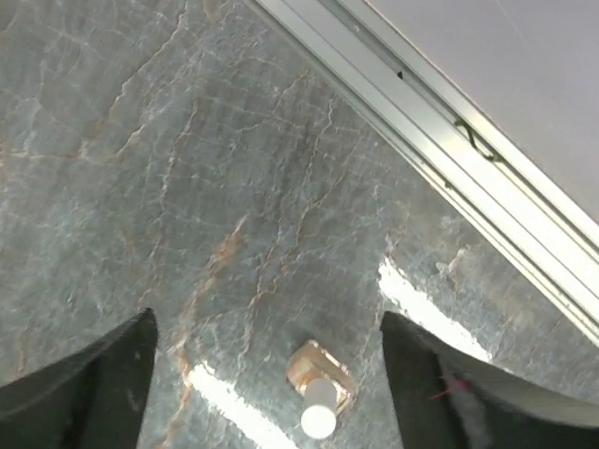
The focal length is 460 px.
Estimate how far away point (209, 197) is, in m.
0.262
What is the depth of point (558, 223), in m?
0.241
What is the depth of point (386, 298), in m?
0.258
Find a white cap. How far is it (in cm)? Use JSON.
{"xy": [319, 414], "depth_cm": 19.8}
